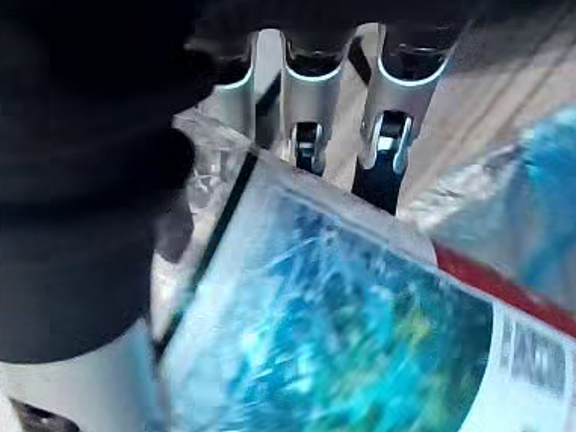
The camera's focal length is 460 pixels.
The coloured label at pixel <366, 396> sits 96 mm from the camera.
Relative to the camera, the spot at <142, 355> sits at a depth of 67 mm.
The spot at <325, 249> sits 98 mm from the camera.
The spot at <558, 382> sits 107 mm from the camera.
Depth-wise, of the spot at <495, 364> and the spot at <312, 101>, the nearer is the spot at <495, 364>.
The distance of the spot at <325, 249> from the coloured label at pixel <366, 396> is about 32 mm.
Seen from the camera, the spot at <392, 299> lies at a depth of 102 mm.
